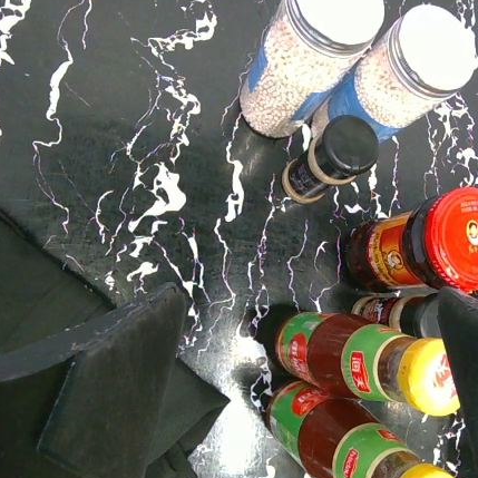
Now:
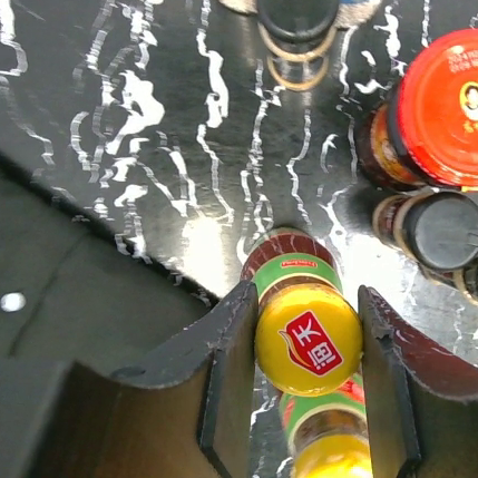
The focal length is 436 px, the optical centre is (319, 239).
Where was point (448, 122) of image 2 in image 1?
[459, 244]
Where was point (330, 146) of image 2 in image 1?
[321, 250]
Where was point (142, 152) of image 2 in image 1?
[159, 233]
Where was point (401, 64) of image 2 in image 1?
[377, 195]
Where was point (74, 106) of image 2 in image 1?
[104, 184]
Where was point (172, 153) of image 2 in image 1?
[189, 238]
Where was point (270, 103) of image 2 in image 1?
[278, 208]
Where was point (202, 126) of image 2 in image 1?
[219, 219]
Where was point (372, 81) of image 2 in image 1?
[356, 205]
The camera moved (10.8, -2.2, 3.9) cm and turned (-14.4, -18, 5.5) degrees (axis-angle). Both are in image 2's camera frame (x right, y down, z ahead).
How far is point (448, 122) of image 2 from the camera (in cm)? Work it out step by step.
In image 1: (459, 244)
Lens distortion: small
With the camera's turn undone = (459, 244) rotated by (14.4, 18, -5.5) degrees = (637, 98)
Parallax in x = 637 - 448 = 189 px
Pixels from centre = 637 - 319 = 318 px
Depth = (focal length * move right - pixels from centre * move ahead) / parallax = (436 * 10.8 - 318 * 3.9) / 189 = (4708.8 - 1240.2) / 189 = 3468.6 / 189 = 18.4 cm
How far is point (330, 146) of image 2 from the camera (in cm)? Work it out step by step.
In image 1: (321, 250)
Lens distortion: small
With the camera's turn undone = (321, 250) rotated by (14.4, 18, -5.5) degrees = (461, 128)
Parallax in x = 461 - 330 = 131 px
Pixels from centre = 461 - 319 = 142 px
Depth = (focal length * move right - pixels from centre * move ahead) / parallax = (436 * 10.8 - 142 * 3.9) / 131 = (4708.8 - 553.8) / 131 = 4155 / 131 = 31.7 cm
